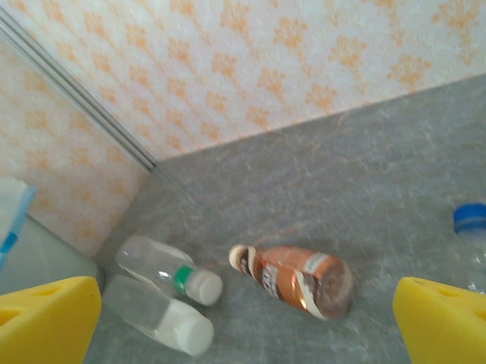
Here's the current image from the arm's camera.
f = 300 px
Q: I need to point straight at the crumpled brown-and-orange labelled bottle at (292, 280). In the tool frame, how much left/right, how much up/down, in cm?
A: right by 4.5, down by 14.0
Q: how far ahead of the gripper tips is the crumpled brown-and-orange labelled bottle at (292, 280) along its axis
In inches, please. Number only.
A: 5.7
